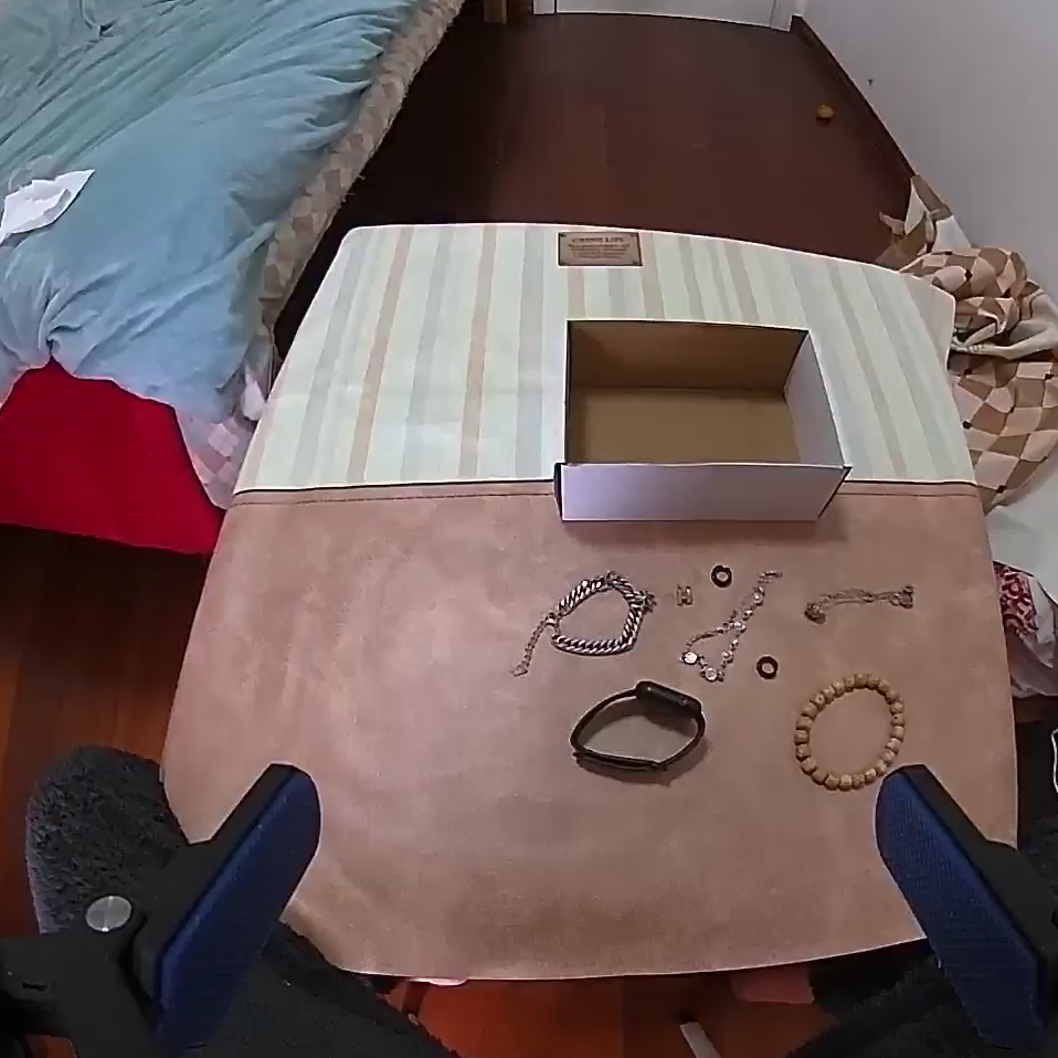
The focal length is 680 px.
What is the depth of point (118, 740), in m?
0.784
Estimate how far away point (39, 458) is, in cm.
57.3
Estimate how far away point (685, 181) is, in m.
1.331
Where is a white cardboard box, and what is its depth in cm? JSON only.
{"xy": [684, 418], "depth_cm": 48.7}
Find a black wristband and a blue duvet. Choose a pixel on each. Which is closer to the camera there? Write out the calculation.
Black wristband: pixel (658, 701), depth ≈ 37.2 cm
Blue duvet: pixel (199, 63), depth ≈ 56.2 cm
Compare the depths: 37.2 < 56.2
Closer to the camera: black wristband
